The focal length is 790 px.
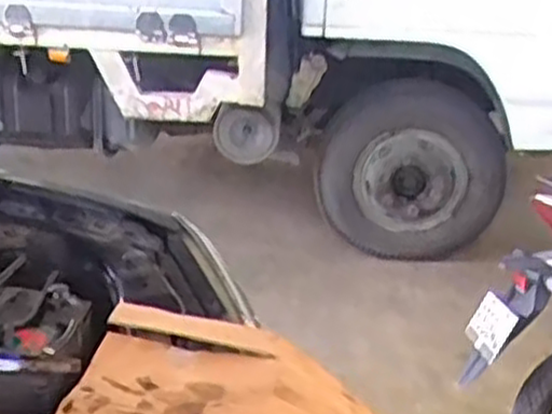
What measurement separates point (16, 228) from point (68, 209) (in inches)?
3.31

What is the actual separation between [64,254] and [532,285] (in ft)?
4.031

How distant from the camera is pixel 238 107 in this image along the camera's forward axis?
2968mm

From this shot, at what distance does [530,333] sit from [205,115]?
1.374 metres

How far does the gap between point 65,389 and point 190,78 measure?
222.7 centimetres

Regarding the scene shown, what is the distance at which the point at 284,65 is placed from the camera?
2.815 m

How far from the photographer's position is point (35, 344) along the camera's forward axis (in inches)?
32.96

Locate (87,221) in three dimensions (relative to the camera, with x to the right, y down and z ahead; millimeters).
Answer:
(-256, 20, 1071)

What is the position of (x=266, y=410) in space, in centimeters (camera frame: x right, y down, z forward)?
(-0.9, 20.6, 80.2)

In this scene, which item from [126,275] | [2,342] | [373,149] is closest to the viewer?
[2,342]

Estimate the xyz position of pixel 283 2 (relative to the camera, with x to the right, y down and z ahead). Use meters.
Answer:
(0.023, -0.694, 2.697)

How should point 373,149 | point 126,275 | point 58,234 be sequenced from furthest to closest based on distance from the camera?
point 373,149 > point 58,234 > point 126,275

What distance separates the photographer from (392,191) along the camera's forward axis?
291.4 cm

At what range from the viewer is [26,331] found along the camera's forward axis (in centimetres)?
84.7

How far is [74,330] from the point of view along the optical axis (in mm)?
828

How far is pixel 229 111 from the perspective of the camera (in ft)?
9.744

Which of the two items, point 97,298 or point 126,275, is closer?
point 126,275

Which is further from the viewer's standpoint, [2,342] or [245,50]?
[245,50]

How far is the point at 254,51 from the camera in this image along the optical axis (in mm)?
2804

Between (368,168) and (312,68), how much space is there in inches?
16.08

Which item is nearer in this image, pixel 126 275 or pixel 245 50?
pixel 126 275

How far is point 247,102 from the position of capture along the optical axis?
2907 millimetres

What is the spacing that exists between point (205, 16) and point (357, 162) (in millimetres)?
743
